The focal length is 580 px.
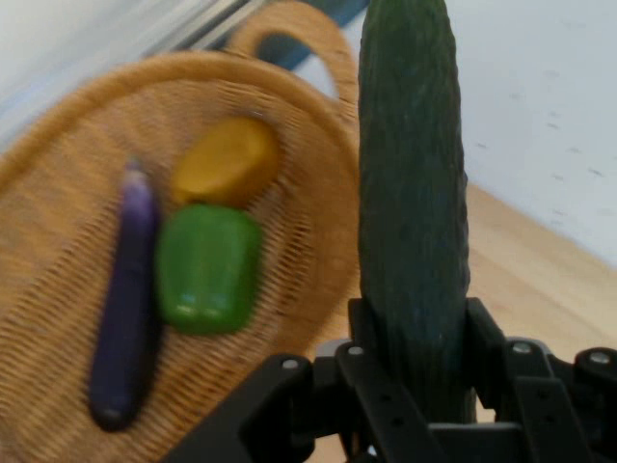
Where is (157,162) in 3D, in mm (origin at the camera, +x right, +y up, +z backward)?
(-118, 53, -456)

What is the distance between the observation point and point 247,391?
0.405 feet

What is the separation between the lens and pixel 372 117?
155mm

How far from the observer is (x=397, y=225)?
0.506 feet

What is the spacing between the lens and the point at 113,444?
1.265 ft

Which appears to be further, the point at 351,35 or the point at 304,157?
the point at 351,35

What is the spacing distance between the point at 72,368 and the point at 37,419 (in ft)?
0.127

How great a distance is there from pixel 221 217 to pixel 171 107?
11.5 cm

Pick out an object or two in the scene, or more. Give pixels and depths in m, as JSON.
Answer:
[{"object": "cucumber", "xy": [410, 174], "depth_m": 0.151}, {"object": "purple eggplant", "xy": [126, 309], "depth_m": 0.381}, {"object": "green pepper", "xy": [207, 269], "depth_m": 0.364}, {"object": "basket", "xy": [318, 145], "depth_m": 0.412}, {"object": "yellow pepper", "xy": [227, 159], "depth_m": 0.402}]

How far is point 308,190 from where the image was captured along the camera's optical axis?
1.388 feet

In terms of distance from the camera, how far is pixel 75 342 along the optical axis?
421 mm

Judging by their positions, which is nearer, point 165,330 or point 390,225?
point 390,225

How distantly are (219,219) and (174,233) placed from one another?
0.098 ft

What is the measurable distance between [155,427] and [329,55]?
0.868 ft

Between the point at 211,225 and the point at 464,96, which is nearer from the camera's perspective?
the point at 211,225

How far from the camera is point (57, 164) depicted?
0.429m

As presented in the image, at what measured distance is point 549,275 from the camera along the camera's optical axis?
432 mm

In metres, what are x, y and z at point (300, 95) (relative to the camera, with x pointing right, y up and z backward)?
(-0.006, 0.094, -0.404)
